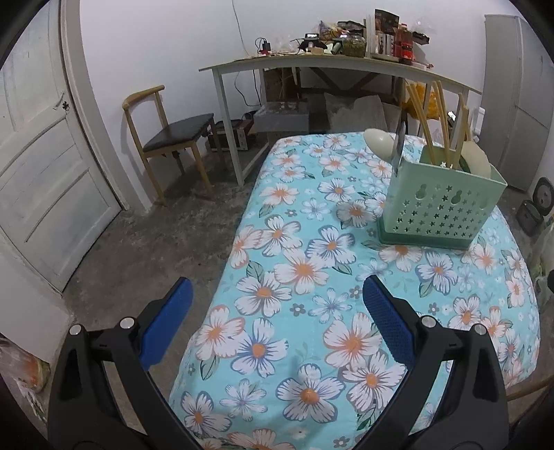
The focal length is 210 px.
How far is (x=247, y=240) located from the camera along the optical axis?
32.0cm

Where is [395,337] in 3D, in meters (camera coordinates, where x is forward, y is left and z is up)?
(0.070, -0.050, -0.050)

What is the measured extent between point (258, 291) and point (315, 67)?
68.58 inches

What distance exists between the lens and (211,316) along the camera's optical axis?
241 mm

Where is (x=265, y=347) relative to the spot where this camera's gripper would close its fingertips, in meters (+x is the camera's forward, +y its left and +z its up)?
(0.074, 0.014, -0.105)

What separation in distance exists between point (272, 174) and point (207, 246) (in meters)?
0.666

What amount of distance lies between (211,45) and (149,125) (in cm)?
94.7

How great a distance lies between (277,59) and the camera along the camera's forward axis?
2.212 ft

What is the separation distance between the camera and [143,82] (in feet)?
2.907

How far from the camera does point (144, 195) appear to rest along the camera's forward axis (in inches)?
46.04

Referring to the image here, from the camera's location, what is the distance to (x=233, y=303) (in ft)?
0.821

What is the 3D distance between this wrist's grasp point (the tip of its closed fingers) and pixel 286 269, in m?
0.148

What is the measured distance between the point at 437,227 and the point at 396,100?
5.109 ft

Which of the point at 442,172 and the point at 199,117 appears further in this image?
the point at 199,117

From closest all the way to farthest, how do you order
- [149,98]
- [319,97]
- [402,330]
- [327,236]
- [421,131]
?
1. [402,330]
2. [327,236]
3. [149,98]
4. [421,131]
5. [319,97]

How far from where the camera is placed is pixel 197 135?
95.4 centimetres

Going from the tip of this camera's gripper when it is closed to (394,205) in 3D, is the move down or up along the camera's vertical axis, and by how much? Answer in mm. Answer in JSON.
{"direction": "up", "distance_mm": 54}

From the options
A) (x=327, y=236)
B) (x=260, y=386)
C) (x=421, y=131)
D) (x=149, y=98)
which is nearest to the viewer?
(x=260, y=386)

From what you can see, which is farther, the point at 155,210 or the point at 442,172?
the point at 155,210

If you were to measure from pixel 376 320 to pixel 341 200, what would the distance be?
0.959 ft

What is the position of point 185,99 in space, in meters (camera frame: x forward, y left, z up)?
(1.264, 0.680, 0.876)

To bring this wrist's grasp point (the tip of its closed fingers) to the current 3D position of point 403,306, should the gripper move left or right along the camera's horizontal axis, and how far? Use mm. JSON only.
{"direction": "right", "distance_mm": 55}

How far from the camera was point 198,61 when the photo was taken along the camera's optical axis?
1.238m

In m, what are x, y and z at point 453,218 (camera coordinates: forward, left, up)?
(0.231, -0.252, 0.002)

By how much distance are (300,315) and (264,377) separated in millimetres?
85

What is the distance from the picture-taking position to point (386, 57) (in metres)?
0.780

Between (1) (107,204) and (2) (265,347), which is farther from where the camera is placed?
(1) (107,204)
